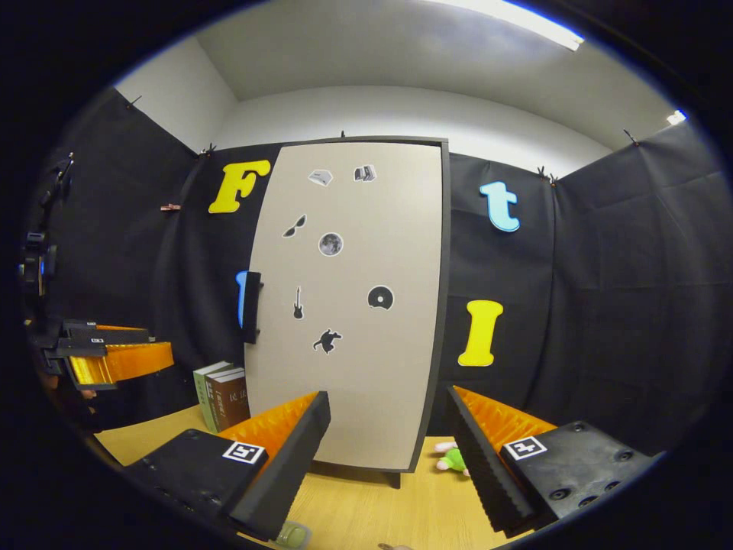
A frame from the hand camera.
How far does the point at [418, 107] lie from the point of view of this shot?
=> around 1048 millimetres
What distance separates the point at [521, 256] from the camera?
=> around 887 millimetres
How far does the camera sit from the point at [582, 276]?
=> around 597 millimetres
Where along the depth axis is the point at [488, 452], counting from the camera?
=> around 63 millimetres
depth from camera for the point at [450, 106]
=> around 1033 millimetres
